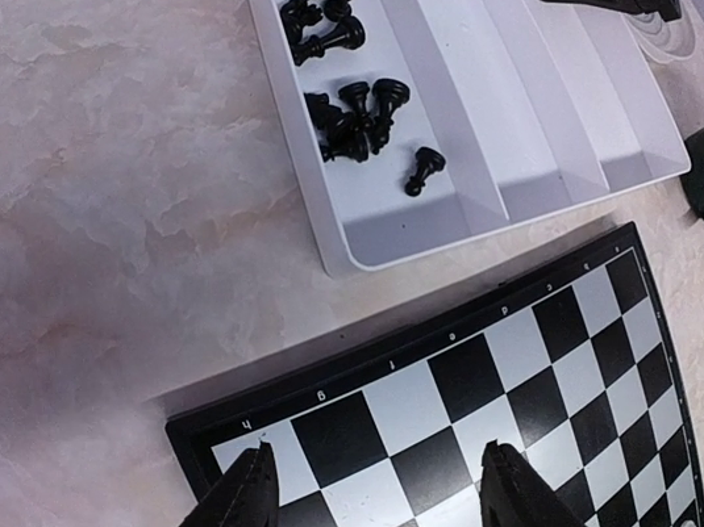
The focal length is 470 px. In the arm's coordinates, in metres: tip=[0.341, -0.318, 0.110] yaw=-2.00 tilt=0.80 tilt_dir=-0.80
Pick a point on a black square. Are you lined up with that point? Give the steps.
Black square: pixel (340, 440)
Where the gripper would land if lowered vertically: (301, 425)
Gap right in the image ≈ 0.015 m
Gap up in the image ≈ -0.007 m
Image right, in the arm's axes = (cos(yaw), sin(yaw)) = (cos(-2.00), sin(-2.00)) = (-0.416, -0.909)
Image up, in the arm's axes = (-sin(yaw), cos(yaw)) = (0.909, -0.416)
Move = gap right · image right + gap up · image up = 0.015 · (-0.416, -0.909) + (-0.007) · (0.909, -0.416) = (-0.013, -0.011) m
Goal = tip + move = (0.341, -0.318) + (-0.013, -0.011) = (0.328, -0.329) m
Length of the move = √((-0.013)² + (-0.011)²) = 0.017 m
Lined up (within 0.02 m)? 0.017 < 0.02, so yes
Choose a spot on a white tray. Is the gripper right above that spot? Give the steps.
White tray: pixel (542, 129)
Where the gripper would land if lowered vertically: (301, 425)
Gap right in the image ≈ 0.148 m
Gap up in the image ≈ 0.160 m
Image right, in the arm's axes = (cos(yaw), sin(yaw)) = (cos(-2.00), sin(-2.00)) = (-0.416, -0.909)
Image up, in the arm's axes = (-sin(yaw), cos(yaw)) = (0.909, -0.416)
Move = gap right · image right + gap up · image up = 0.148 · (-0.416, -0.909) + 0.160 · (0.909, -0.416) = (0.084, -0.201) m
Goal = tip + move = (0.341, -0.318) + (0.084, -0.201) = (0.425, -0.519) m
Length of the move = √(0.084² + (-0.201)²) = 0.218 m
Lined up (within 0.02 m)? 0.218 ≥ 0.02, so no
